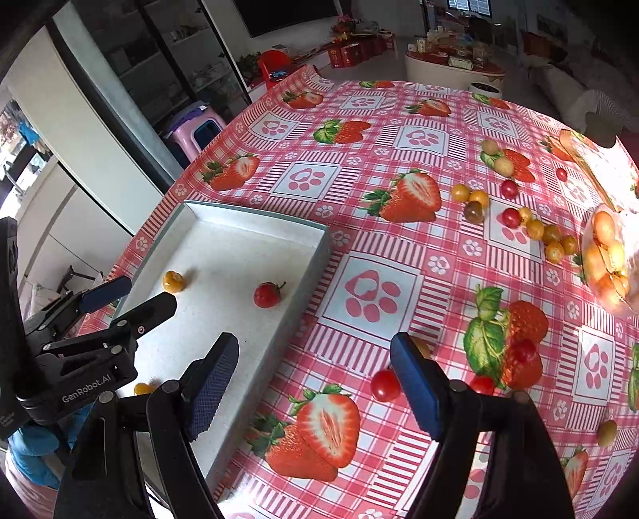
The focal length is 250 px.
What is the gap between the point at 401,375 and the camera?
9.7cm

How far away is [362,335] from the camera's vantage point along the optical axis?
18.6cm

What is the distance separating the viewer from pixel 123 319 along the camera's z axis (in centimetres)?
11.4

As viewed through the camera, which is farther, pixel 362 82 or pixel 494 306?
pixel 362 82

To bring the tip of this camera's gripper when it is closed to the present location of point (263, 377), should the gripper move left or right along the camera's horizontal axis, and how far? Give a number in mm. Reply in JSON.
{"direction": "left", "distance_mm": 39}

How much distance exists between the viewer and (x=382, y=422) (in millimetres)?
149

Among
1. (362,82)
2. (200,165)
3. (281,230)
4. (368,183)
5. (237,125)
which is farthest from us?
(362,82)

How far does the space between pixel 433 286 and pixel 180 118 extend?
1.456 meters

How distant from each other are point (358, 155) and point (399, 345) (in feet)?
0.883

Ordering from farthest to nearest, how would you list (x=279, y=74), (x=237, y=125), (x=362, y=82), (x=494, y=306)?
1. (x=279, y=74)
2. (x=362, y=82)
3. (x=237, y=125)
4. (x=494, y=306)

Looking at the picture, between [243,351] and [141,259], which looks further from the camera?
[141,259]

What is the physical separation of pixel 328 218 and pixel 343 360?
145 millimetres

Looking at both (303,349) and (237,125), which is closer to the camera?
(303,349)

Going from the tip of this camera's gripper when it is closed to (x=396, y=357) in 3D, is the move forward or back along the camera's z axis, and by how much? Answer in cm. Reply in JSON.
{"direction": "back", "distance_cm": 2.3}

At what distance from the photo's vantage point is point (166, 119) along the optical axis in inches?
45.86

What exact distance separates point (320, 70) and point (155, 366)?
3.018 m

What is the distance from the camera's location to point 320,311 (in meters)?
0.206

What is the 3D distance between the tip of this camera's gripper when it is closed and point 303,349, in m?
0.069

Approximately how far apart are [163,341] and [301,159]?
11.52 inches

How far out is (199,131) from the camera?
3.641 ft

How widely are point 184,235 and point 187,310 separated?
0.380 feet

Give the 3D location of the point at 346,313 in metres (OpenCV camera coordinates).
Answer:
(0.027, 0.033, 0.196)

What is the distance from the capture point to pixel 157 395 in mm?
63

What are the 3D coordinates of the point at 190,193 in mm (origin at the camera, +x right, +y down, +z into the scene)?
(-180, -116, 315)

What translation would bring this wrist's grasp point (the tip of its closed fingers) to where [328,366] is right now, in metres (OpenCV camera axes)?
(0.011, 0.036, 0.051)

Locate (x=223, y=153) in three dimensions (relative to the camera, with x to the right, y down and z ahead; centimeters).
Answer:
(-14.3, -19.1, 34.1)

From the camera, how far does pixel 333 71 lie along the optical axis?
209.2 cm
